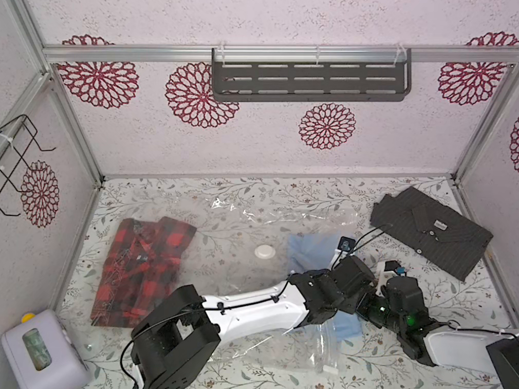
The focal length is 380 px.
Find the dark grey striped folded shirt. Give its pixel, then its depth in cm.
(423, 223), 109.5 cm
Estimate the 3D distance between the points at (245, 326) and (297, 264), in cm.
47.5
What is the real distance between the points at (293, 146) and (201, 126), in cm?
28.9
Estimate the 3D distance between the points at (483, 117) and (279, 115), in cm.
58.7
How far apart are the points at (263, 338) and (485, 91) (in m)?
0.891
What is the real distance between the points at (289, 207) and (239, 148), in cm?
24.3
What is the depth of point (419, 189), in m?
1.205
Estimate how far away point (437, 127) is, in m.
1.143
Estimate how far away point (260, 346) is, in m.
0.879
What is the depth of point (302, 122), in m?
1.138
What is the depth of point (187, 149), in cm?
120.0
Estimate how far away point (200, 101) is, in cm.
107.3
